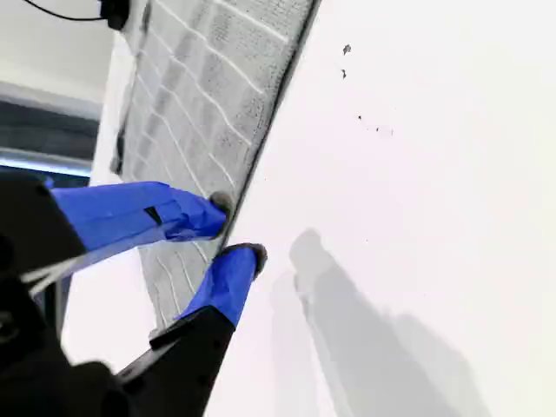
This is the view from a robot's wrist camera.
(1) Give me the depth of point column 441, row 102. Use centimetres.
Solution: Estimated at 12 centimeters.
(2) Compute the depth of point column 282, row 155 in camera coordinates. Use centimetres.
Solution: It's 18 centimeters away.
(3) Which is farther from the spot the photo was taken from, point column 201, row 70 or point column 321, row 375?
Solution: point column 201, row 70
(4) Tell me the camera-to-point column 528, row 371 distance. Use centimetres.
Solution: Approximately 9 centimeters.
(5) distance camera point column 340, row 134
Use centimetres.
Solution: 15 centimeters, roughly.
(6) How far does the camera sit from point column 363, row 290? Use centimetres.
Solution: Roughly 13 centimeters from the viewpoint.
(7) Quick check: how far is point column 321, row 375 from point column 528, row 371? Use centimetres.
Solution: approx 7 centimeters
